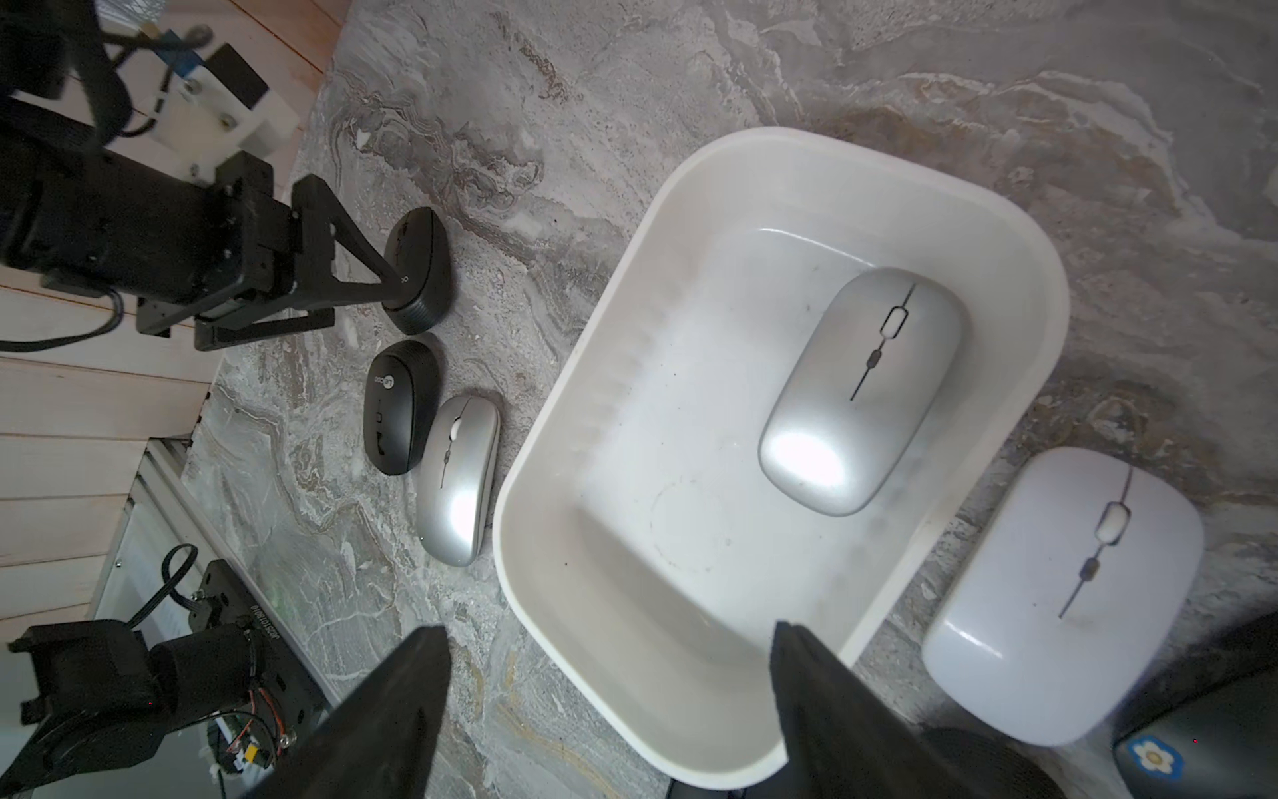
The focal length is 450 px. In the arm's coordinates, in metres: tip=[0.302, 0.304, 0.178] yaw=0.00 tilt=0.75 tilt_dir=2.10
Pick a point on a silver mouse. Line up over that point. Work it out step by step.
Silver mouse: at (872, 367)
Spot straight below the gripper: (744, 544)
Offset right in the picture ≈ 0.064 m
Offset up in the picture ≈ 0.080 m
Picture right, in the arm's axes = (cos(yaw), sin(yaw)) = (cos(0.00), sin(0.00)) = (1.000, 0.000)
Picture up, in the arm's axes = (-sin(yaw), cos(yaw)) = (0.000, 1.000)
Move = offset right × picture right + offset up × picture up = 0.064 × (1.000, 0.000) + 0.080 × (0.000, 1.000) = (0.064, 0.080) m
New position = tip + move = (0.302, 0.304) + (0.064, 0.080) = (0.366, 0.384) m
Distance to move = √(0.064² + 0.080²) = 0.102 m
Lined up before moving (within 0.02 m)? 0.102 ≥ 0.02, so no
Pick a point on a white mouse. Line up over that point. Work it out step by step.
White mouse: at (1058, 611)
Spot straight below the gripper: (744, 544)
Offset right in the picture ≈ 0.118 m
Offset up in the picture ≈ -0.013 m
Picture right, in the arm's axes = (cos(yaw), sin(yaw)) = (cos(0.00), sin(0.00)) = (1.000, 0.000)
Picture up, in the arm's axes = (-sin(yaw), cos(yaw)) = (0.000, 1.000)
Move = offset right × picture right + offset up × picture up = 0.118 × (1.000, 0.000) + (-0.013) × (0.000, 1.000) = (0.118, -0.013) m
New position = tip + move = (0.302, 0.304) + (0.118, -0.013) = (0.420, 0.291) m
Distance to move = √(0.118² + (-0.013)²) = 0.119 m
Lined up before moving (within 0.02 m)? 0.119 ≥ 0.02, so no
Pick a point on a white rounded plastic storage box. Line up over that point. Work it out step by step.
White rounded plastic storage box: at (659, 556)
Spot straight below the gripper: (744, 544)
Offset right in the picture ≈ -0.048 m
Offset up in the picture ≈ -0.009 m
Picture right, in the arm's axes = (cos(yaw), sin(yaw)) = (cos(0.00), sin(0.00)) = (1.000, 0.000)
Picture up, in the arm's axes = (-sin(yaw), cos(yaw)) = (0.000, 1.000)
Move = offset right × picture right + offset up × picture up = -0.048 × (1.000, 0.000) + (-0.009) × (0.000, 1.000) = (-0.048, -0.009) m
New position = tip + move = (0.302, 0.304) + (-0.048, -0.009) = (0.254, 0.295) m
Distance to move = √((-0.048)² + (-0.009)²) = 0.049 m
Lined up before moving (within 0.02 m)? 0.049 ≥ 0.02, so no
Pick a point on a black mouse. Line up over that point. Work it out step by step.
Black mouse: at (401, 387)
Spot straight below the gripper: (744, 544)
Offset right in the picture ≈ -0.234 m
Offset up in the picture ≈ 0.092 m
Picture right, in the arm's axes = (cos(yaw), sin(yaw)) = (cos(0.00), sin(0.00)) = (1.000, 0.000)
Picture up, in the arm's axes = (-sin(yaw), cos(yaw)) = (0.000, 1.000)
Move = offset right × picture right + offset up × picture up = -0.234 × (1.000, 0.000) + 0.092 × (0.000, 1.000) = (-0.234, 0.092) m
New position = tip + move = (0.302, 0.304) + (-0.234, 0.092) = (0.068, 0.396) m
Distance to move = √((-0.234)² + 0.092²) = 0.251 m
Lined up before moving (within 0.02 m)? 0.251 ≥ 0.02, so no
